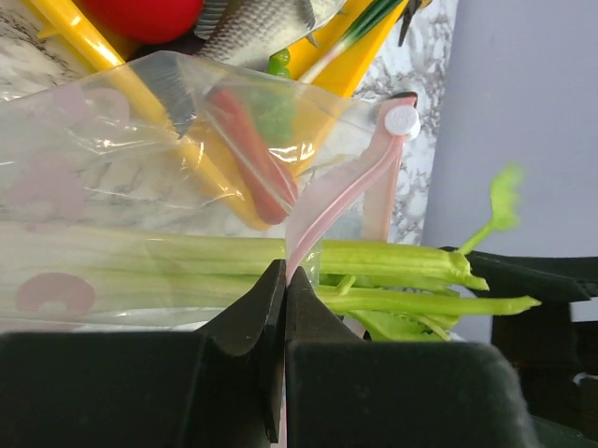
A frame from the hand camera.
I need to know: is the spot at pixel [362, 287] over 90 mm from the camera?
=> Yes
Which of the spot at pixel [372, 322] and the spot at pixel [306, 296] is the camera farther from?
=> The spot at pixel [372, 322]
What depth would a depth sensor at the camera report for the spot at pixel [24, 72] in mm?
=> 213 mm
